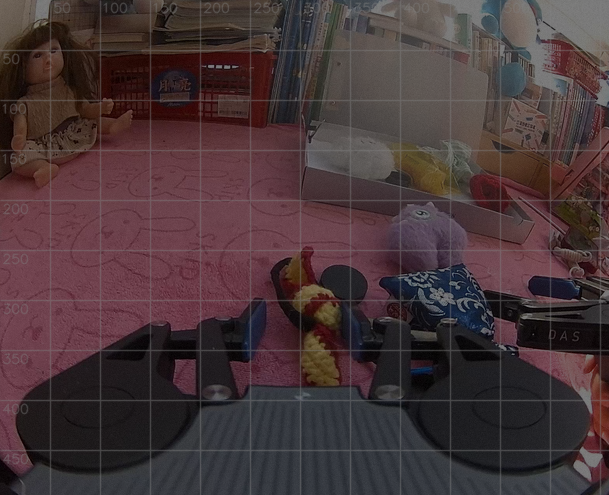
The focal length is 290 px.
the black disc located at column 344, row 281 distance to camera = 19.6 cm
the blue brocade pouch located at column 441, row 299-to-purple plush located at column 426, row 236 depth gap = 6.0 cm
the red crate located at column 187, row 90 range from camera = 45.8 cm
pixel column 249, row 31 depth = 37.5 cm
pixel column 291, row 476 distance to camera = 3.9 cm
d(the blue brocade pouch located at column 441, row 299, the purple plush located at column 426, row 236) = 7.3 cm
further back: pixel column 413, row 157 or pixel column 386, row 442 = pixel column 413, row 157
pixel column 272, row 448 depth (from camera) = 4.5 cm
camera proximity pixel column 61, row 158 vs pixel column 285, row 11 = pixel column 61, row 158
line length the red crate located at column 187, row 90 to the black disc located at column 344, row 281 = 47.8 cm
